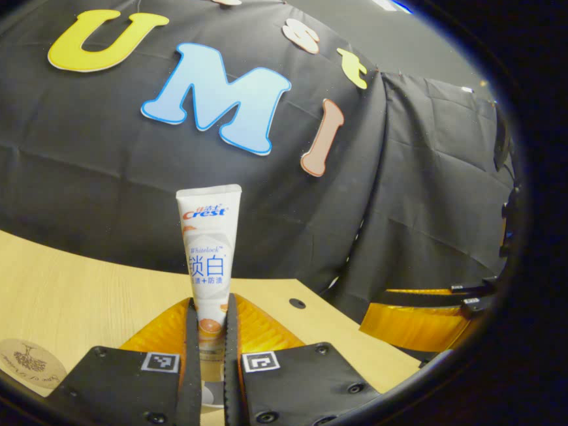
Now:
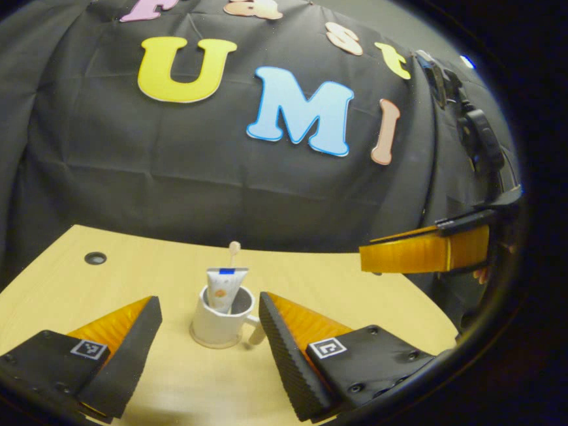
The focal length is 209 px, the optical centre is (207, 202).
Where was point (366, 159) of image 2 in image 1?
[294, 165]
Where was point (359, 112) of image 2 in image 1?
[294, 108]
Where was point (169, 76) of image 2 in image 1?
[81, 44]
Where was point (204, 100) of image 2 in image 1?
[104, 71]
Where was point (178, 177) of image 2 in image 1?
[46, 158]
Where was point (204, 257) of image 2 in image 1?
[48, 261]
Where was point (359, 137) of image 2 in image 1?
[288, 136]
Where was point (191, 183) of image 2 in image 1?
[59, 167]
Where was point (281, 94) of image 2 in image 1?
[198, 72]
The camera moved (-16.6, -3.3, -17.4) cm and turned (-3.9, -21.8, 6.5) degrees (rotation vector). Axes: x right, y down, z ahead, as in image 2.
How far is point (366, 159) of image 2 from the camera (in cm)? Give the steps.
Match in image 1: (294, 165)
Lens distortion: too large to triangulate
Depth by eye ≈ 69.6 cm
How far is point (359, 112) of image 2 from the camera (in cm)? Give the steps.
Match in image 1: (294, 108)
Lens distortion: too large to triangulate
Depth by eye ≈ 63.1 cm
